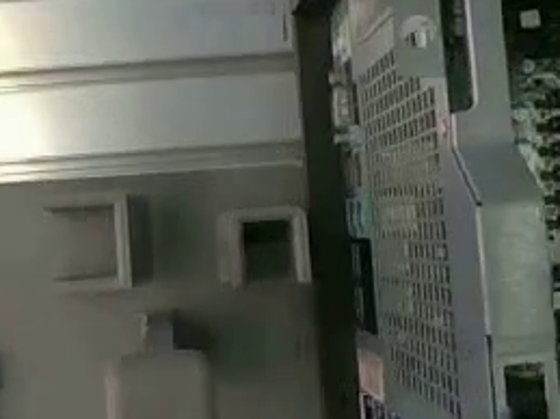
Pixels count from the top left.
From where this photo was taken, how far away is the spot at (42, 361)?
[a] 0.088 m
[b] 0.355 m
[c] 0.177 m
[b] 0.355 m

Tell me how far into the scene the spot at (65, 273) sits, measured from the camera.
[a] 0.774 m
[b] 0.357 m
[b] 0.357 m

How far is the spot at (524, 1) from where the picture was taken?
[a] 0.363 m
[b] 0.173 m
[a] 0.363 m

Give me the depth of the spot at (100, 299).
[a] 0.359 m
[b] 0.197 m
[a] 0.359 m

